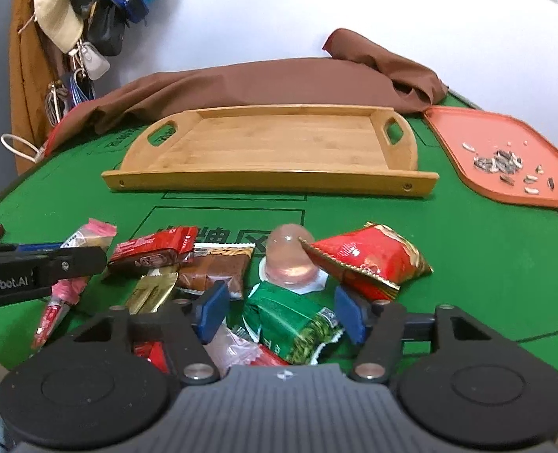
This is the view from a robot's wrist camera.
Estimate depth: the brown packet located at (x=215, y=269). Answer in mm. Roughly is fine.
188
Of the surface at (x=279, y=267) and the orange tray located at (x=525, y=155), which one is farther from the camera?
orange tray located at (x=525, y=155)
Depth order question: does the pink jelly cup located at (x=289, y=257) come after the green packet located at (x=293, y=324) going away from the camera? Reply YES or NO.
YES
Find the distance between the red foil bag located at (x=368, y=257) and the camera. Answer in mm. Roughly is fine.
143
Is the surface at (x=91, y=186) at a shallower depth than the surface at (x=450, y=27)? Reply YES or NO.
YES
